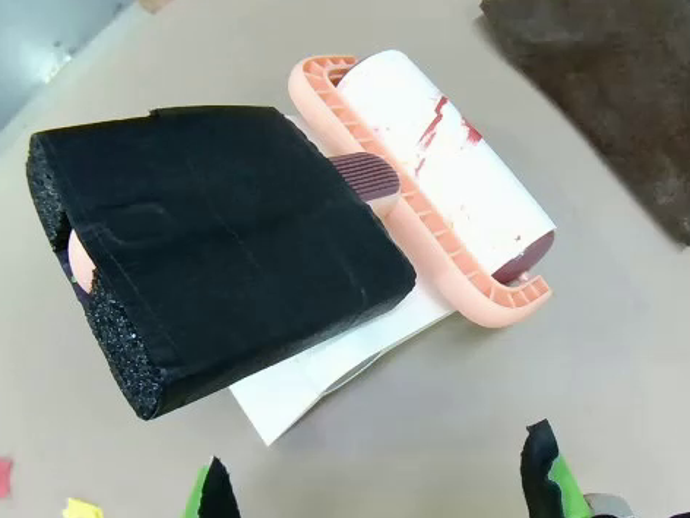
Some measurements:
Give a pixel on the lint roller, and its distance along the optical axis in mm. Answer: column 436, row 166, 195 mm
